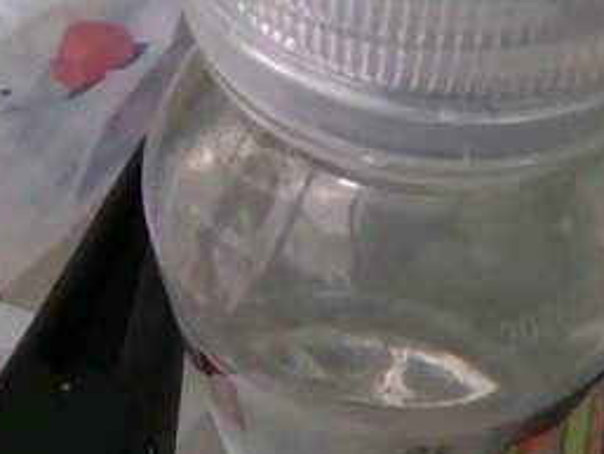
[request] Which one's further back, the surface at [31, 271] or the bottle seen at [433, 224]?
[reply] The surface at [31, 271]
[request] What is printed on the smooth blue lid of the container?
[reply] The lid is clear and ridged, not smooth and blue.
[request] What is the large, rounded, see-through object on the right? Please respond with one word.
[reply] Jar
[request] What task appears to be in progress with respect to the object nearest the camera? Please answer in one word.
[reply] Grasping
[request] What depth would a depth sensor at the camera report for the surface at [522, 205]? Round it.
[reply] About 0.07 metres
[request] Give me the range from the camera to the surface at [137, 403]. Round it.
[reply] About 0.08 metres
